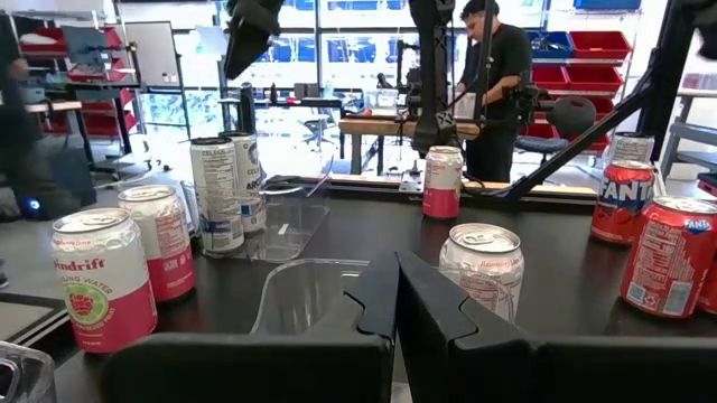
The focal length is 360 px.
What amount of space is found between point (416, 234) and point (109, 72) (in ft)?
16.93

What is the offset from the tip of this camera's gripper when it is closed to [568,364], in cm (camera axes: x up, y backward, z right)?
(0.4, 7.5, 1.0)

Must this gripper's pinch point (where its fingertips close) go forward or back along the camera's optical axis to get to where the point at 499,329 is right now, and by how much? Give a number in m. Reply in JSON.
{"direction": "back", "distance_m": 0.048}

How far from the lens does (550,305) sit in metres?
0.43

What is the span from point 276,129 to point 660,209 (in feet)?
14.00

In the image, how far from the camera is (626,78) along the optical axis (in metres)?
4.29

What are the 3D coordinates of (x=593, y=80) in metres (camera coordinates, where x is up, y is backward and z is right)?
(1.539, -4.396, 2.831)

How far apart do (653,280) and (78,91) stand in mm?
5439

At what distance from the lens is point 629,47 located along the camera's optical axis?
13.703 ft

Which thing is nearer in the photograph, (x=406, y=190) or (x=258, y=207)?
(x=258, y=207)

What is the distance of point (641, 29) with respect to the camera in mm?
4106

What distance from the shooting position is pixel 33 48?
4.34 m

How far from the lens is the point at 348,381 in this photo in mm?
35

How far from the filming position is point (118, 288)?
331 mm

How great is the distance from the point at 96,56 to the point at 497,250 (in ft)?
18.02

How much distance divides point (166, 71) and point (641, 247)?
508.5 cm

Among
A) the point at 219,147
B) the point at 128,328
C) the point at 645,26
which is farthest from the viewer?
the point at 645,26

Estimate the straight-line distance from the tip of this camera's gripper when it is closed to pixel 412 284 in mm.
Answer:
29

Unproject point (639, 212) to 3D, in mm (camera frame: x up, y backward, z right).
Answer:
(-10, -577, 445)

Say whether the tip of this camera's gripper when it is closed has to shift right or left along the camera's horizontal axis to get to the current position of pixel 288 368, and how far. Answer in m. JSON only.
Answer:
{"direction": "left", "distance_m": 0.017}

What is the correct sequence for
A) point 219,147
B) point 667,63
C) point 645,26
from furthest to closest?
point 645,26 > point 667,63 > point 219,147

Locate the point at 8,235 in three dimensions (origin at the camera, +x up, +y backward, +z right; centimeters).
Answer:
(-27.9, -333.8, -328.5)

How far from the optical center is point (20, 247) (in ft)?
10.20

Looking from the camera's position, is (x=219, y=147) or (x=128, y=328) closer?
(x=128, y=328)

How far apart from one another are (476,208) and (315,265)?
0.53 m

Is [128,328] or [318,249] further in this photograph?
[318,249]

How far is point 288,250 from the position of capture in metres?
0.55
